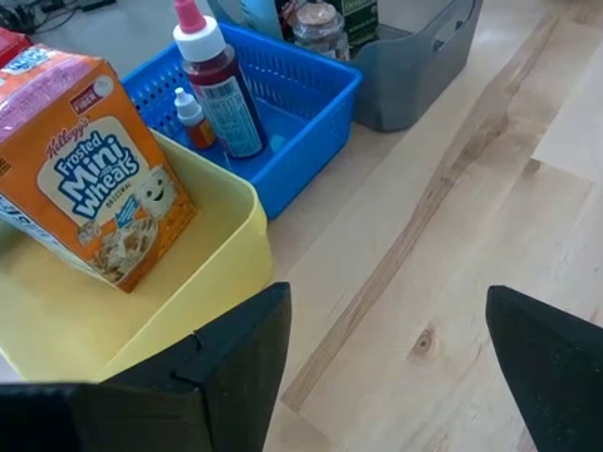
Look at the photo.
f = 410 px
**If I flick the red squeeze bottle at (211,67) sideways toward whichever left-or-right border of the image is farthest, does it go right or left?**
right

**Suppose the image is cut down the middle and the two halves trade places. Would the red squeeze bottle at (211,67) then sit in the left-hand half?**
no

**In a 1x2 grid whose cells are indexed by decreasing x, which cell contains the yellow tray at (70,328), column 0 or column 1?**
column 1

